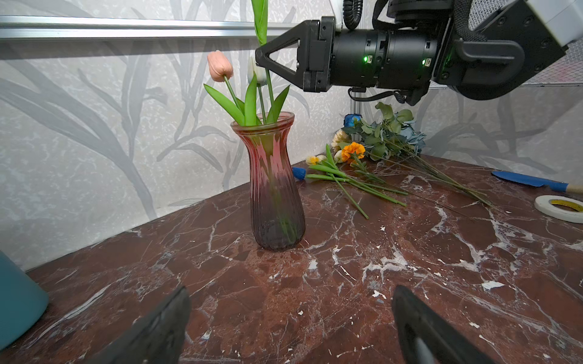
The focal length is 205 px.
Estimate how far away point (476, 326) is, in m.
0.237
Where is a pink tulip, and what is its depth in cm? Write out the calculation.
Location: (219, 66)
Opposite edges: (209, 68), (230, 64)
Span in the image = √((230 - 209)² + (68 - 64)²) = 21 px
Physical span ≈ 3.3 cm
Depth = focal length · physical span / span in the image = 205 · 3.3 / 21 = 32.2 cm
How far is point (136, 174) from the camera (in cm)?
51.1
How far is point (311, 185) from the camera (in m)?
0.584
